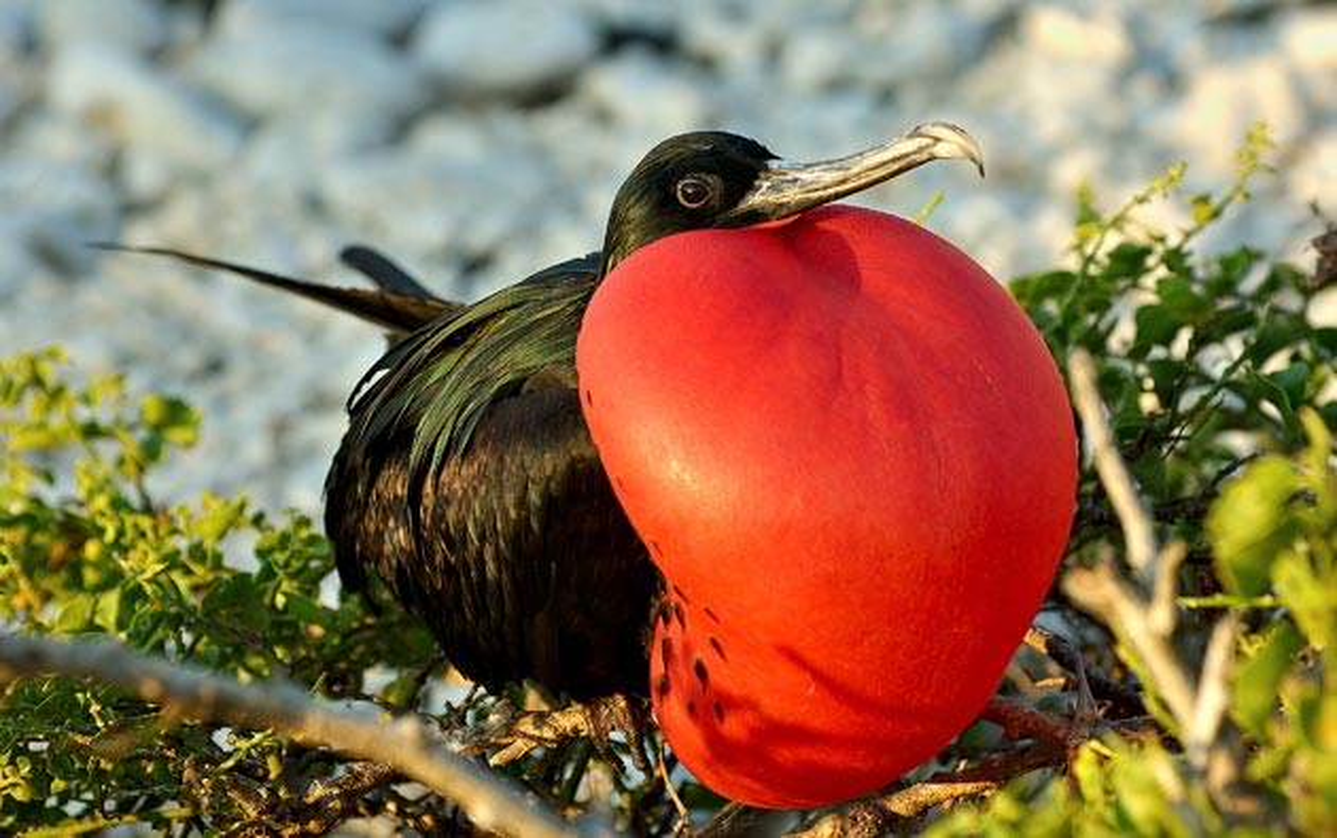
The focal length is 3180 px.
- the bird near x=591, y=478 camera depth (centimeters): 145
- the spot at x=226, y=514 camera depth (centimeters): 168
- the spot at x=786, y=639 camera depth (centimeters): 129
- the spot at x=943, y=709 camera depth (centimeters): 132
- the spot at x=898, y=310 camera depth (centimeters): 132
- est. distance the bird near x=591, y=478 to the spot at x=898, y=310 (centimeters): 20
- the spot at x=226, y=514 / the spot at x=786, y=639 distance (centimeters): 48
